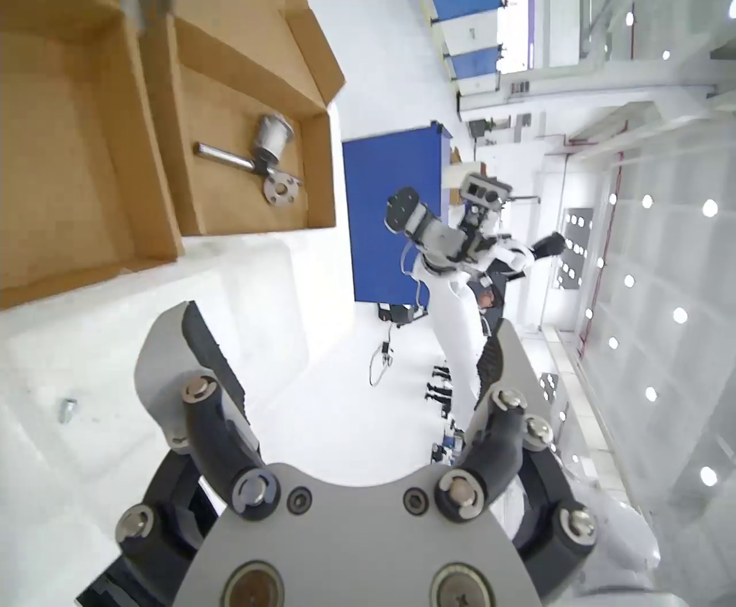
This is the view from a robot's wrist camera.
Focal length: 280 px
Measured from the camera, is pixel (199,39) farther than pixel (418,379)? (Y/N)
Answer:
N
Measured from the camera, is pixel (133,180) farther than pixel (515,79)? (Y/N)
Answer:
N
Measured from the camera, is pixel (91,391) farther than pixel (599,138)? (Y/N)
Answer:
N
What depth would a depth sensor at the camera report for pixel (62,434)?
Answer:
The photo places pixel (62,434) at a depth of 233 millimeters.
